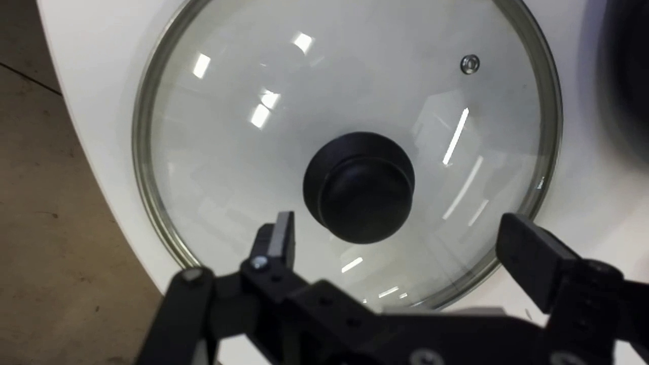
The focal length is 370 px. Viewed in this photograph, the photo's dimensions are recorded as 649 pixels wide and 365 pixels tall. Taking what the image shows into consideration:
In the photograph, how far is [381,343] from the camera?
77 millimetres

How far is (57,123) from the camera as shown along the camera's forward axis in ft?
3.25

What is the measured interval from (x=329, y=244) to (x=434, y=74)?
130 millimetres

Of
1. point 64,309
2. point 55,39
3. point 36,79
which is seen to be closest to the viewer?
point 55,39

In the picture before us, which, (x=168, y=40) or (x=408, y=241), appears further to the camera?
(x=408, y=241)

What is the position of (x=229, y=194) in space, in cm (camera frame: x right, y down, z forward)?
(-6.2, 0.7, 23.9)

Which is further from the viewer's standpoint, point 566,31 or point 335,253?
point 335,253

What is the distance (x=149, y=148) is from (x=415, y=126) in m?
0.16

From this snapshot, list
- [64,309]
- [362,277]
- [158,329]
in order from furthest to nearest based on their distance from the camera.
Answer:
[64,309], [362,277], [158,329]

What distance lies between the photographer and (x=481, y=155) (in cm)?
23.6

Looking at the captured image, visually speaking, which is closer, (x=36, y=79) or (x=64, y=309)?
(x=36, y=79)

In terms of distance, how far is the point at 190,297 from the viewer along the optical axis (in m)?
0.10

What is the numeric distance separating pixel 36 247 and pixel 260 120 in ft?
4.11

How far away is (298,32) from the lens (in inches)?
8.05

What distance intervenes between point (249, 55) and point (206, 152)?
0.06 meters

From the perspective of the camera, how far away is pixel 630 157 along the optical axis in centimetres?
23.5

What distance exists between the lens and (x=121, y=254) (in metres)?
1.16

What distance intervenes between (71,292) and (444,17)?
4.602 ft

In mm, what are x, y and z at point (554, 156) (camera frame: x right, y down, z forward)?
(139, -17, 226)

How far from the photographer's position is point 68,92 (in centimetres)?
20.8

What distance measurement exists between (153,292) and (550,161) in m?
1.27

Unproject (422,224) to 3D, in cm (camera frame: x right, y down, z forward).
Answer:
(6.7, 2.8, 25.7)

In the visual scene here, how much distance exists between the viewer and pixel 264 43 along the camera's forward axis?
0.20 m
